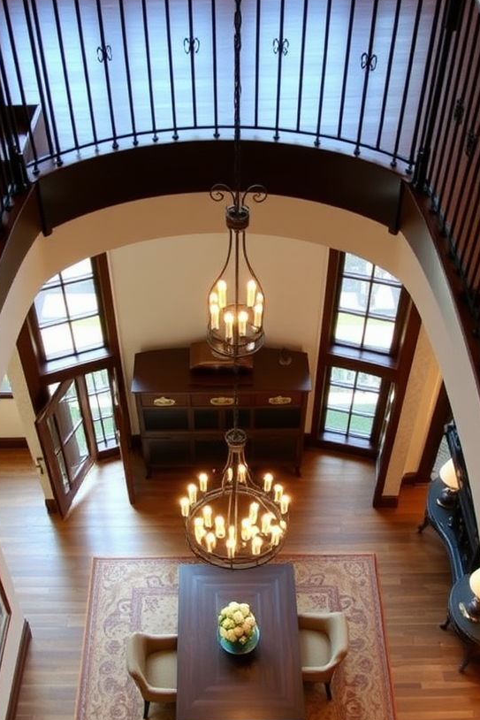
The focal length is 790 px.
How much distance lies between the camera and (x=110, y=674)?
603 cm

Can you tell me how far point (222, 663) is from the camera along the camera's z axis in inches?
217

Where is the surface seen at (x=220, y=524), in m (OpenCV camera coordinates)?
(-0.10, 0.85, 4.02)

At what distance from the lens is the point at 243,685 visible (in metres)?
5.37

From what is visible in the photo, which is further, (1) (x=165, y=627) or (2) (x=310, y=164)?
(1) (x=165, y=627)

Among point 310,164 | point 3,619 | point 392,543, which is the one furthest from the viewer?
point 392,543

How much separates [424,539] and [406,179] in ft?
13.9

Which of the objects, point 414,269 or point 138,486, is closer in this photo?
point 414,269

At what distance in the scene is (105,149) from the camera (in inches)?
153

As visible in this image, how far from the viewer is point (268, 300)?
7.12 meters

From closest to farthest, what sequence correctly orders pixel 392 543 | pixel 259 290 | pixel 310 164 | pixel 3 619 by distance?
1. pixel 259 290
2. pixel 310 164
3. pixel 3 619
4. pixel 392 543

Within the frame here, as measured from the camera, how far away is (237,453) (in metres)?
3.83

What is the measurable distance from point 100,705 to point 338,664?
1.83 meters

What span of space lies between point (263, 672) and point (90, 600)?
1799 millimetres

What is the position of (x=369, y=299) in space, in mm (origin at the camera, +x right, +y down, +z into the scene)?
(1131, -516, 7013)

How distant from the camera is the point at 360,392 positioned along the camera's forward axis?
757 cm

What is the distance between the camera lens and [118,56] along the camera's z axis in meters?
4.50

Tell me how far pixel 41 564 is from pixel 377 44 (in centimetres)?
488

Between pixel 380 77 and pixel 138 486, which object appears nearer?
pixel 380 77

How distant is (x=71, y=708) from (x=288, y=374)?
334cm

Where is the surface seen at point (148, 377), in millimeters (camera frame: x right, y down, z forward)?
(-822, 164, 7155)

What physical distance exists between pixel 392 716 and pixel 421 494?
2.24m

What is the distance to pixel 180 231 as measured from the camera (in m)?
4.37
